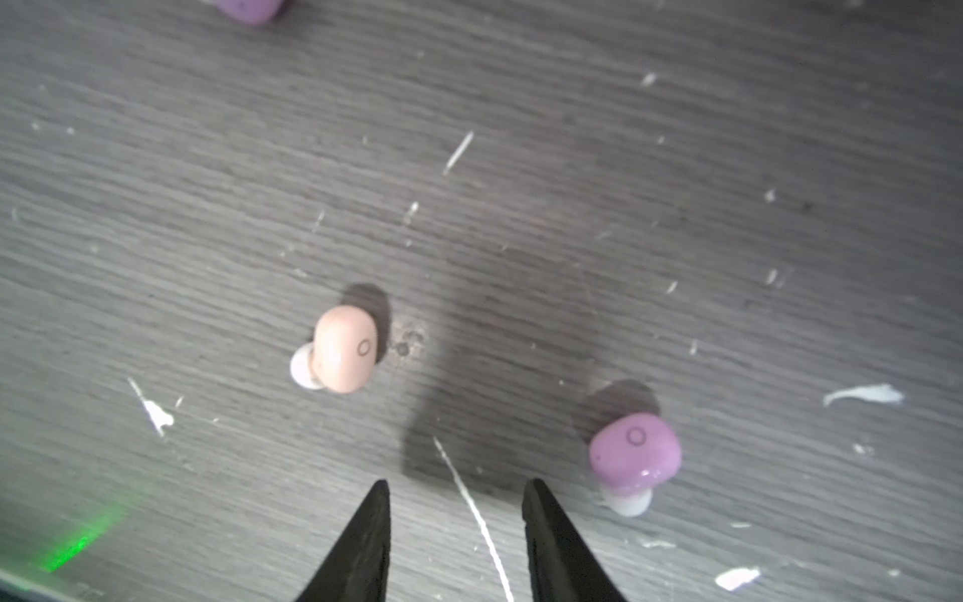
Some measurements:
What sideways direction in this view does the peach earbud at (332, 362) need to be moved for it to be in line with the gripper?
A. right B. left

A. right

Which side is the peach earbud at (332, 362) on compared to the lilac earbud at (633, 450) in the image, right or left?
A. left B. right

A. left

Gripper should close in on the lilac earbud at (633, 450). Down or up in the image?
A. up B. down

A. up

